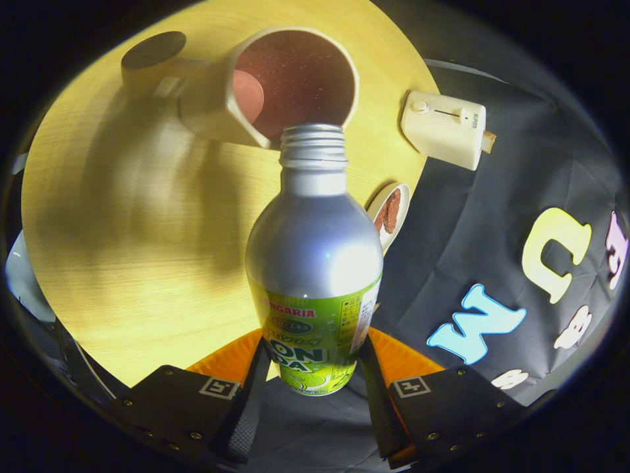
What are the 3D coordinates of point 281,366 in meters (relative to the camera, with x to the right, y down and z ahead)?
(-0.021, 0.093, 0.111)

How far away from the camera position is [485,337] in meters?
0.505

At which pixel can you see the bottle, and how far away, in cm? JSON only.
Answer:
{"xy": [314, 263], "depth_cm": 7.4}

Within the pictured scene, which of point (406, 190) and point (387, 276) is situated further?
point (387, 276)

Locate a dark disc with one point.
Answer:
(153,49)

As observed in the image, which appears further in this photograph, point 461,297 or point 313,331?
point 461,297

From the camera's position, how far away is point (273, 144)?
116 mm

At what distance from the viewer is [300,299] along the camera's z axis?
0.078 m

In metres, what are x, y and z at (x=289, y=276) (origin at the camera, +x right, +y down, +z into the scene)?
(-0.009, 0.016, 0.076)

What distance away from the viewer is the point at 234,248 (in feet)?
0.829

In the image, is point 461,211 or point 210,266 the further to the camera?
point 461,211

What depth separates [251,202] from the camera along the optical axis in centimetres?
24.1

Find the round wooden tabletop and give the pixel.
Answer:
[107, 217]

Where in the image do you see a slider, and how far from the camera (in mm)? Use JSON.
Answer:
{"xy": [445, 128], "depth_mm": 289}

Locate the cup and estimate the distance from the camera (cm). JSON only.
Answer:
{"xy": [277, 85], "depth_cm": 16.0}

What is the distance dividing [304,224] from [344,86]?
132 mm

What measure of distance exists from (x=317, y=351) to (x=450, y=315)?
739 mm

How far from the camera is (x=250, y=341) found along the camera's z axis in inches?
4.59

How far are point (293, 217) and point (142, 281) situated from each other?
217 mm

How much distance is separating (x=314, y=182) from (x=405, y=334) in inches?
33.04

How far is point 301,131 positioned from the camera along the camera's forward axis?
0.241ft

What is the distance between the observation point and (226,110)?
86 millimetres
